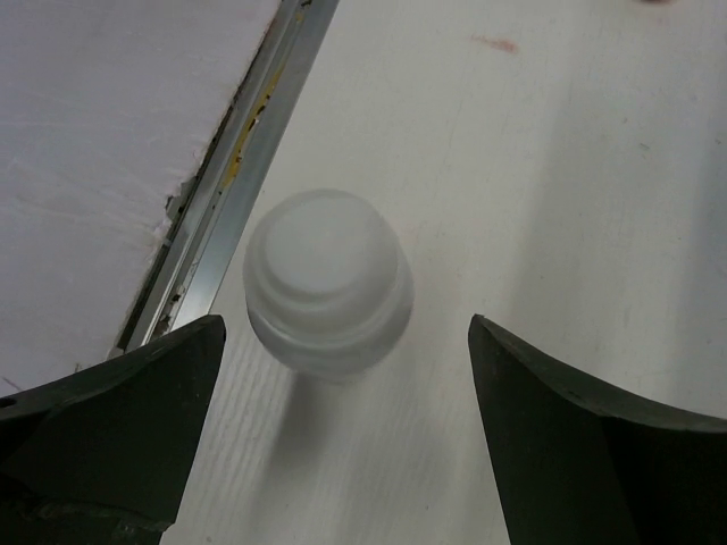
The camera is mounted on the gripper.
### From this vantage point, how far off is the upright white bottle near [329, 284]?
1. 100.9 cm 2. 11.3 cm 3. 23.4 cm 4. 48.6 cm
3.

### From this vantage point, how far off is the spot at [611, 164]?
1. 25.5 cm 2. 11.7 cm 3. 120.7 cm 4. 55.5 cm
1.

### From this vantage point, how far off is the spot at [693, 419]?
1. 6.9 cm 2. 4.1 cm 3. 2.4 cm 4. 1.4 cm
1.

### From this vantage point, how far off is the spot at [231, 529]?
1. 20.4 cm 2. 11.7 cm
1.

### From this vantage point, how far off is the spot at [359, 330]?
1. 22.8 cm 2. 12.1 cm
1.

